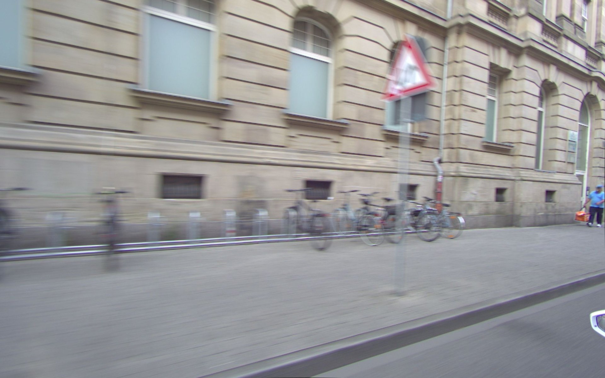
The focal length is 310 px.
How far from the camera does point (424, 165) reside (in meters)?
10.4

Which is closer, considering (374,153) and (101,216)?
(101,216)

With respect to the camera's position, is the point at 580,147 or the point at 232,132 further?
the point at 580,147

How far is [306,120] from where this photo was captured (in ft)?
26.2

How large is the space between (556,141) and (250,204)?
13892 mm

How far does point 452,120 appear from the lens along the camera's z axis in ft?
34.4

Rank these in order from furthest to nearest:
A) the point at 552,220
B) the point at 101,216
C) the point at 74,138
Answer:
the point at 552,220 → the point at 74,138 → the point at 101,216

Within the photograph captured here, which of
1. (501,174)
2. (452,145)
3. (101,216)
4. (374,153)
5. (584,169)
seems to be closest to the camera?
(101,216)

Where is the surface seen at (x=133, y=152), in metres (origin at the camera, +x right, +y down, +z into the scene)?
(-3.26, -0.70, 5.89)

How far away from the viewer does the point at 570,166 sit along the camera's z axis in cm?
1431

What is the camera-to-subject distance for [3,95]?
5.16 metres

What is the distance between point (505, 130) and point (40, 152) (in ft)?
45.8

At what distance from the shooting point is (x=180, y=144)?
6510 mm

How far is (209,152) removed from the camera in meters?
6.73

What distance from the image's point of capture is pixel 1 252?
4801 millimetres

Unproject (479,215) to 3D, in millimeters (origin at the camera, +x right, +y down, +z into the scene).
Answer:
(6044, 822, 10724)

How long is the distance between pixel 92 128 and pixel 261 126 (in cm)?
340

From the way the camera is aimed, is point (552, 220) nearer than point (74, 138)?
No

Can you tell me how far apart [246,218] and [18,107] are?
4.43m

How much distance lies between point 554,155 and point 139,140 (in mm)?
15878

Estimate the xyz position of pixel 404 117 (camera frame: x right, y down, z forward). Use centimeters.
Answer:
(128, -91, 399)

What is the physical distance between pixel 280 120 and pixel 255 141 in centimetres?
85

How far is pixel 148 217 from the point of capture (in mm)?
5814
